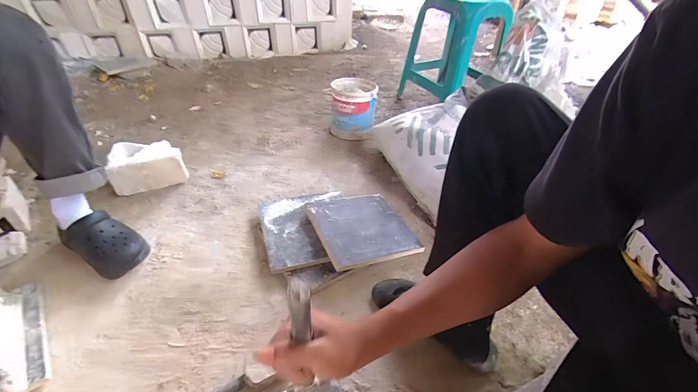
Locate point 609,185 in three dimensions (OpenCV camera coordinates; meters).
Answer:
(0.223, -0.009, 0.275)

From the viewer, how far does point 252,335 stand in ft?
2.163

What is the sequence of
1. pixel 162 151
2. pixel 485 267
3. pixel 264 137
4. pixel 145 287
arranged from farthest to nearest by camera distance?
pixel 264 137, pixel 162 151, pixel 145 287, pixel 485 267

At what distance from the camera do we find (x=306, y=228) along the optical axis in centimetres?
84.2

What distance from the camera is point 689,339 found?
0.841 feet

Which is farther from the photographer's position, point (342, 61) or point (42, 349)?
point (342, 61)

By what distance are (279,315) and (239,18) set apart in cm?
174.9

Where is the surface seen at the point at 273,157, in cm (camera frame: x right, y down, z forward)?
(-26.9, -13.6, 114.0)

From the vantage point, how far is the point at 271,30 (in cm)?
188.8

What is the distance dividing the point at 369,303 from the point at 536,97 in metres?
0.521

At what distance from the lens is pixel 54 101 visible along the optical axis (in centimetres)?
59.3

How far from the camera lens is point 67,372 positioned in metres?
0.585

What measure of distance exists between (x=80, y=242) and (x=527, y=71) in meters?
1.177

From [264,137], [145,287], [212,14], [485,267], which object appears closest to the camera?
[485,267]

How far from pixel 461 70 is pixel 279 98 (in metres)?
0.816

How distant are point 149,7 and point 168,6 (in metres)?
0.093

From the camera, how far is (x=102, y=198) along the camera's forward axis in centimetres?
91.2

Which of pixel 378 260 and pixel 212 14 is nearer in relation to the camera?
pixel 378 260

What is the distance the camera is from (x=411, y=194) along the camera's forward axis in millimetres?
1000

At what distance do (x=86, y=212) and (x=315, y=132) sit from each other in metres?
0.771

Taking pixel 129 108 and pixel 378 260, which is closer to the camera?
pixel 378 260

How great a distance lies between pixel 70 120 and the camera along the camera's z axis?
2.038 ft

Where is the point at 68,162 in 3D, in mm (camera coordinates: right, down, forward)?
(-549, -65, 629)
